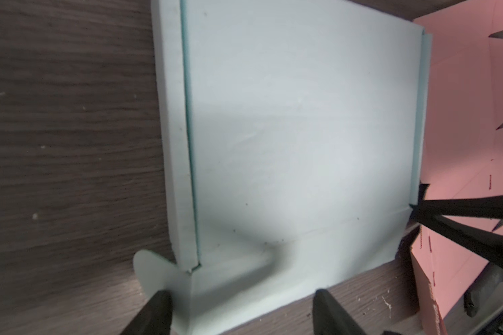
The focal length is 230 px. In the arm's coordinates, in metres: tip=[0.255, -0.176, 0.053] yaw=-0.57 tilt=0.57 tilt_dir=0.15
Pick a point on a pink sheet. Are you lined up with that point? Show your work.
Pink sheet: at (480, 161)
Going straight down, the gripper lands at: (235, 302)
Error right in the picture ≈ 0.347 m
Error up in the picture ≈ 0.046 m
Picture right, in the arm's axes = (cos(yaw), sin(yaw)) = (cos(-0.57), sin(-0.57)) = (0.842, -0.540)
Picture up, in the arm's axes = (-sin(yaw), cos(yaw)) = (0.540, 0.842)
Move = error right × picture right + error up × picture up = 0.347 × (0.842, -0.540) + 0.046 × (0.540, 0.842) = (0.317, -0.149) m
Target = tip + move = (0.255, -0.176) + (0.317, -0.149) = (0.572, -0.325) m
Distance to move = √(0.317² + (-0.149)²) = 0.350 m
Lined up (within 0.02 m)? 0.350 ≥ 0.02, so no
